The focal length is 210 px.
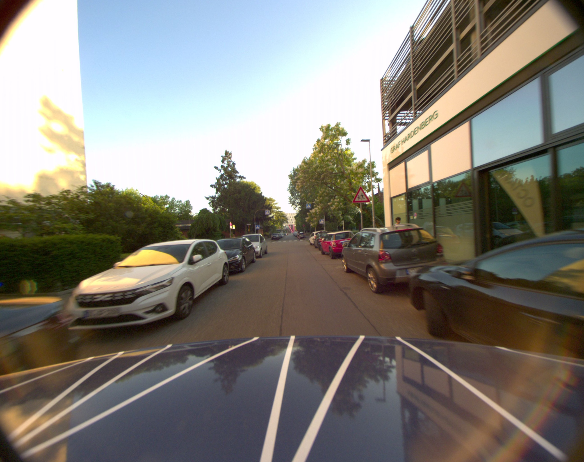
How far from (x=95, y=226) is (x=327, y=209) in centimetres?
2118

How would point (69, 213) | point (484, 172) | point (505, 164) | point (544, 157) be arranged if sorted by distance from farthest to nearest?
point (69, 213)
point (484, 172)
point (505, 164)
point (544, 157)

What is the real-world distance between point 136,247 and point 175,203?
71.6 metres

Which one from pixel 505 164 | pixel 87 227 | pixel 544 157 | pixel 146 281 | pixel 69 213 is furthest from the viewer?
pixel 87 227

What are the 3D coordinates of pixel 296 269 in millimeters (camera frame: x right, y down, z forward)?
(162, 1604, 9119)

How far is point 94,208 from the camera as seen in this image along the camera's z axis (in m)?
8.93

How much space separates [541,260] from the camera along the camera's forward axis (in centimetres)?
174

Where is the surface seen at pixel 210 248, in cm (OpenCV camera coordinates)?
(-250, 44, 616)

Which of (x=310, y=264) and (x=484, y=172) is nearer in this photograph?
(x=484, y=172)

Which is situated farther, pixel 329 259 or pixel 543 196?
pixel 329 259

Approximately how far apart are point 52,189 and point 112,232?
8056mm

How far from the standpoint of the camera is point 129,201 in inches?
407

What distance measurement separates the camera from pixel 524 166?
4.88 metres

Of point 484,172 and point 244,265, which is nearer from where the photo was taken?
point 484,172

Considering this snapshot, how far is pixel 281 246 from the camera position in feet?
78.1

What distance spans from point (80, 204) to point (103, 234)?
1.48 meters

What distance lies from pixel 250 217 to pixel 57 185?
28924mm

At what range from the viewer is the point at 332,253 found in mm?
10834

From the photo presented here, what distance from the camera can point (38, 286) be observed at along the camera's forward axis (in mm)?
5619

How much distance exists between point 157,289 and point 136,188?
88923mm

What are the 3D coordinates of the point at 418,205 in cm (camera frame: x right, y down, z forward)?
(2358, -521, 3867)

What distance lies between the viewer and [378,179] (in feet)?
64.0

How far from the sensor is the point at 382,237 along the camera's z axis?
16.1 ft
